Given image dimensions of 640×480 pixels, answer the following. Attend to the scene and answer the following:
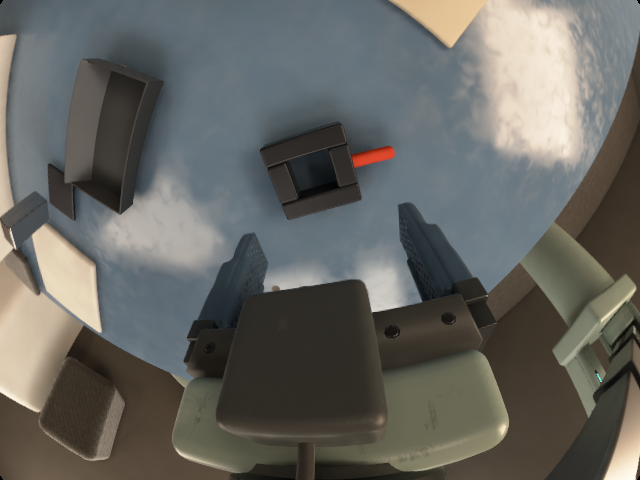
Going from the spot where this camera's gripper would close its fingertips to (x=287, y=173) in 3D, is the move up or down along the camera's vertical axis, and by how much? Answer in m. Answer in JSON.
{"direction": "up", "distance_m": 0.067}

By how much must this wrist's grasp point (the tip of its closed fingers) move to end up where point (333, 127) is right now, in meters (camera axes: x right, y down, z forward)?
(0.008, -0.108, 0.061)

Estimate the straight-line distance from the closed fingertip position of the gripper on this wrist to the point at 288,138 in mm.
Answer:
128

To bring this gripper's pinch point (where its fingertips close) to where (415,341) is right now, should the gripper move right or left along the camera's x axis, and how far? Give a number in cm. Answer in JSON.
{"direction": "right", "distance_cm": 2.1}

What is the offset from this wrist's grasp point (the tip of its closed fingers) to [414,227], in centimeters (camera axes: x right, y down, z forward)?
(4.4, -0.4, -3.8)

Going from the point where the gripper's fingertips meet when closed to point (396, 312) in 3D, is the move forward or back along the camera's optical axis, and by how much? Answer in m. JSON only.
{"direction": "back", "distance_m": 0.089}

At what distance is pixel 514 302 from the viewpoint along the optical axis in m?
1.595

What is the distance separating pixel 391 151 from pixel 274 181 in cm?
13.0

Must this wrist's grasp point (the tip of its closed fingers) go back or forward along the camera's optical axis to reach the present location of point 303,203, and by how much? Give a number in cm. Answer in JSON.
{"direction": "forward", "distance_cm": 10.7}

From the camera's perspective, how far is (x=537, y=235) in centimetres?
33.4

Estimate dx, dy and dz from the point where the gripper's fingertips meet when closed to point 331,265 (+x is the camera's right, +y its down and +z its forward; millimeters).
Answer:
(11, 41, 194)

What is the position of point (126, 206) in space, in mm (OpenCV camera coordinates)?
(-266, -46, 252)

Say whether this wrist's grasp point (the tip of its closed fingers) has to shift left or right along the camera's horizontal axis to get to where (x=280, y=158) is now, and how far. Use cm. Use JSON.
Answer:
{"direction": "left", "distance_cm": 4.7}

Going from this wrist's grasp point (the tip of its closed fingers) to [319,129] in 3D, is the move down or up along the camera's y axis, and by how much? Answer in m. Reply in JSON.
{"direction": "up", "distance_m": 0.107}

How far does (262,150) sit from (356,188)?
10.9cm

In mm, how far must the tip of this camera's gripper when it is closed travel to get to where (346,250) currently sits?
183

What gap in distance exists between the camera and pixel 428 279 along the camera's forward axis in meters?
0.104

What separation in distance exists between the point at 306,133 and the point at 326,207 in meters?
0.086

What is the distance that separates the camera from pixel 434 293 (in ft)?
0.320

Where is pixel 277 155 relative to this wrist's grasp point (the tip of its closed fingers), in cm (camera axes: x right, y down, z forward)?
(-4.9, -8.4, 7.5)
